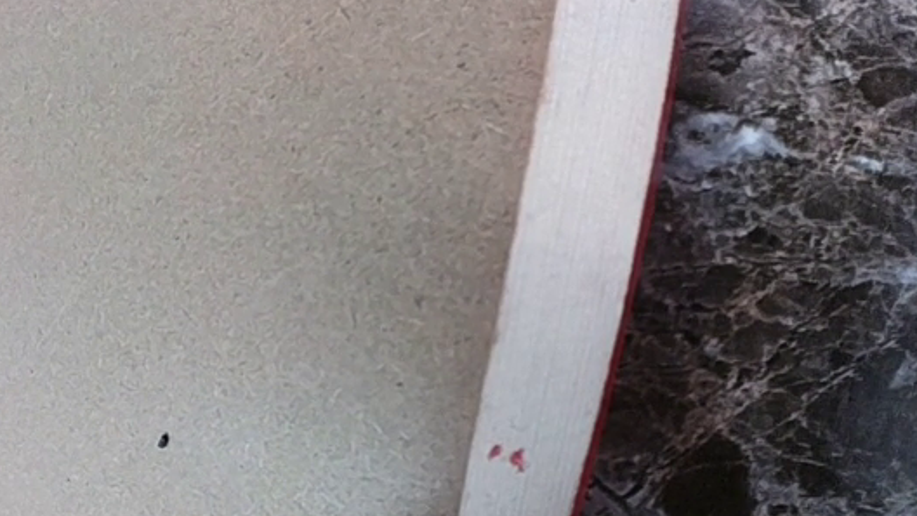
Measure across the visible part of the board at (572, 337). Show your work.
Real size ≈ 1.5 cm
Endpoints: (496, 322), (617, 346)
Size in pixels = √((617 − 496)² + (346 − 322)²) = 123 px
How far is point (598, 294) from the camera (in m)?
0.071
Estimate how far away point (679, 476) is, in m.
0.091
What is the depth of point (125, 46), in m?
0.098
